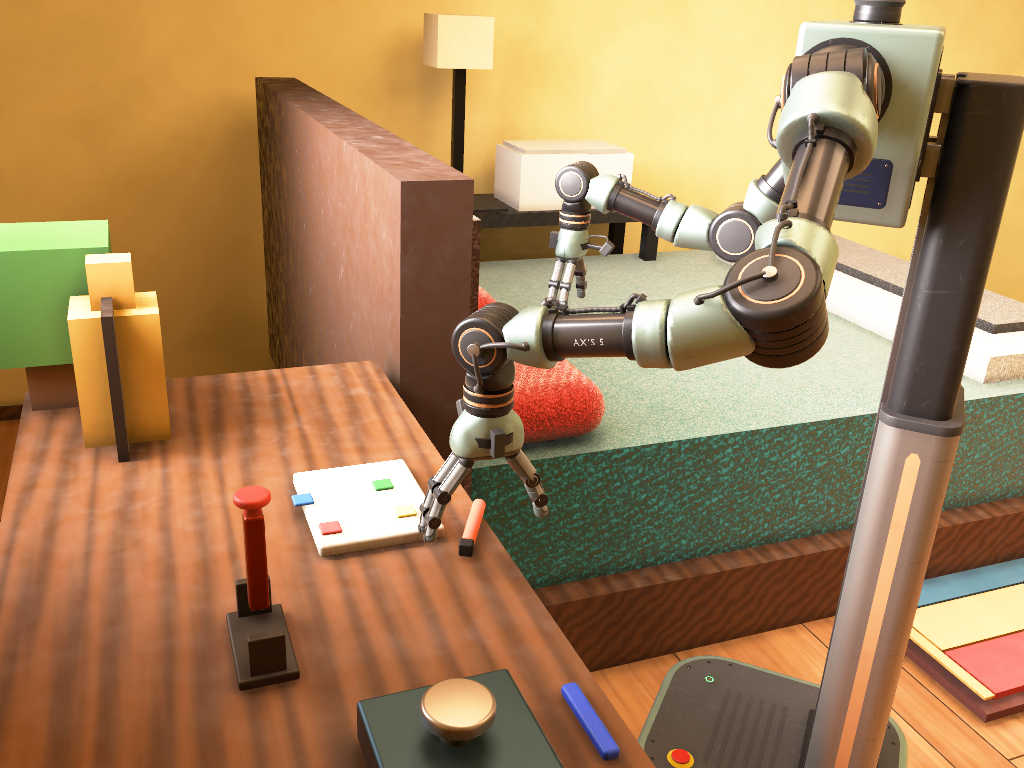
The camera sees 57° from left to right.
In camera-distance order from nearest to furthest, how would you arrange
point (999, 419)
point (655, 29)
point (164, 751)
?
point (164, 751)
point (999, 419)
point (655, 29)

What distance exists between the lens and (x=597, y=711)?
0.93 metres

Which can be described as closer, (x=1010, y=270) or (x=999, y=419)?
(x=999, y=419)

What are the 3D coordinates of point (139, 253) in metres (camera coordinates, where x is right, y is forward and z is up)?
(-1.321, 3.345, 0.463)

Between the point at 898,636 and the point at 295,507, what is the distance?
3.072ft

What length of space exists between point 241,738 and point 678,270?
2938 millimetres

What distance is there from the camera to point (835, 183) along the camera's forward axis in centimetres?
101.4

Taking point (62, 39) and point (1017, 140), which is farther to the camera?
point (62, 39)

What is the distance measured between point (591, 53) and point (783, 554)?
2186 millimetres

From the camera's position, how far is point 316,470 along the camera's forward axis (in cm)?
132.4

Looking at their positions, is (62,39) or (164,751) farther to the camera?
(62,39)

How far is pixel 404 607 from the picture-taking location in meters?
1.07

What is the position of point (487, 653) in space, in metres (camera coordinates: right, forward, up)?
(-0.026, 1.003, -0.287)

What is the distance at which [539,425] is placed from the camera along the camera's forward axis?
2069mm

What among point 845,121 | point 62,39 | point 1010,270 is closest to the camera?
point 845,121

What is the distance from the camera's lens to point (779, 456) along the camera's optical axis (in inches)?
91.71

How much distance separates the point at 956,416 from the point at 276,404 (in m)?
1.05

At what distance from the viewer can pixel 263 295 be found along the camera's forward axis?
3.56 meters

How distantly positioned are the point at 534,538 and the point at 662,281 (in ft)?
5.08

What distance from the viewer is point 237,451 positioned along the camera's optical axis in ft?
4.60

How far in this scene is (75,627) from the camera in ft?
3.31

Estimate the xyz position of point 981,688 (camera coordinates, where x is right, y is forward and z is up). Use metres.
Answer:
(1.091, 2.191, -0.707)

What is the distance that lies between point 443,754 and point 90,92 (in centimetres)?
293.9
